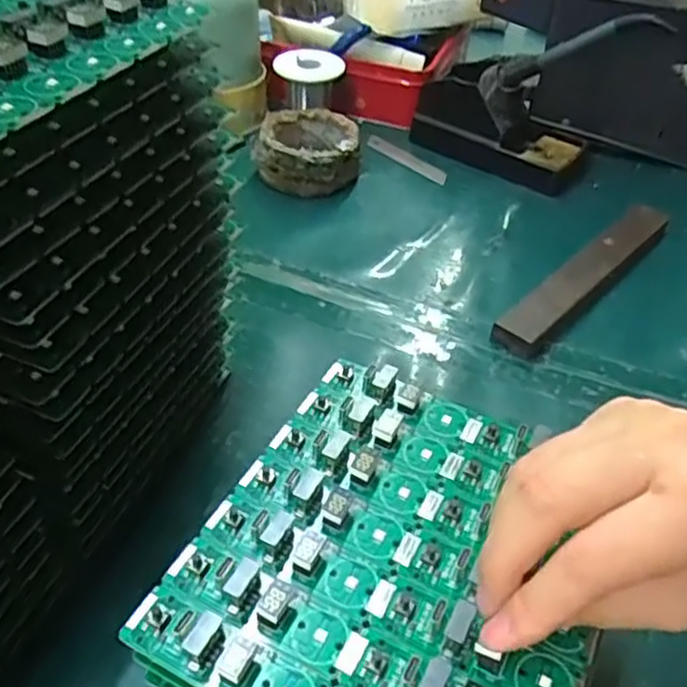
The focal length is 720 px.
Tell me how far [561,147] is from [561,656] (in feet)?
1.633

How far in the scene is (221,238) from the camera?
0.367 meters

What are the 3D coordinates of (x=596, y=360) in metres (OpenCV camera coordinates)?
(0.166, 0.011, 0.470)

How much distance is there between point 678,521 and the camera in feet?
0.645

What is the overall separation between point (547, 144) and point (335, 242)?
8.80 inches

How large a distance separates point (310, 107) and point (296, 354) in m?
0.290

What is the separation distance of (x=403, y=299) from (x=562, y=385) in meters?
0.125

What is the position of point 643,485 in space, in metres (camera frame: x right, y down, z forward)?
(0.086, 0.041, 0.205)

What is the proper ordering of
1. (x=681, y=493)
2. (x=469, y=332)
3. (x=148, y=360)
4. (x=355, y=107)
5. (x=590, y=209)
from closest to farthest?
(x=681, y=493) < (x=148, y=360) < (x=469, y=332) < (x=590, y=209) < (x=355, y=107)

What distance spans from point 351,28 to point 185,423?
431 millimetres

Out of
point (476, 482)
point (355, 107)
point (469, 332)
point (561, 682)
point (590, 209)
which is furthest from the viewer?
point (355, 107)

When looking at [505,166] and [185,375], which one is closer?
[185,375]

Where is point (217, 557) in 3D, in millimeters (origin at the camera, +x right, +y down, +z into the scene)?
(-44, 76, 254)

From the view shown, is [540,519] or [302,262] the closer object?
[540,519]

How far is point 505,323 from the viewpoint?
1.543 ft

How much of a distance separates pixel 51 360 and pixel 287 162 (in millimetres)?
356

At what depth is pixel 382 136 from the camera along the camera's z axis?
678 mm

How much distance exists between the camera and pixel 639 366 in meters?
0.469

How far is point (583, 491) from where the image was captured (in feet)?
0.678

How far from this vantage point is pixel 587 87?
24.75 inches

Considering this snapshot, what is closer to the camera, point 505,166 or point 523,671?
point 523,671

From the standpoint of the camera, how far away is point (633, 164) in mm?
649

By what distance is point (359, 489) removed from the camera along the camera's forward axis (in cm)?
27.9
